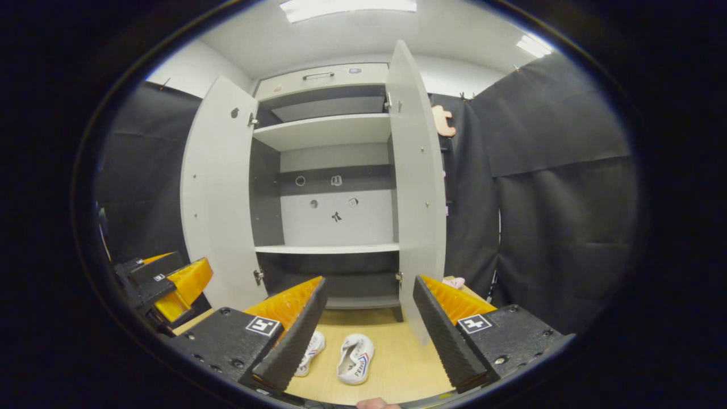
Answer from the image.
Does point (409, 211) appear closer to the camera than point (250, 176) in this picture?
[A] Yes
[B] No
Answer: A
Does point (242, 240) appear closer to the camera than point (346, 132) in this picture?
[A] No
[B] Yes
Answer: B
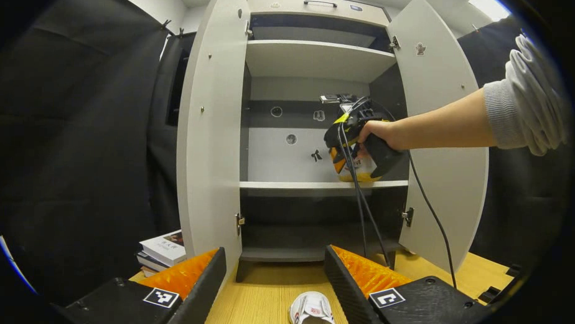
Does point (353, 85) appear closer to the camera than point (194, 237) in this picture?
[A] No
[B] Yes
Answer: A
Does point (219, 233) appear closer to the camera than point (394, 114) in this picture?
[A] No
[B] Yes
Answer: B
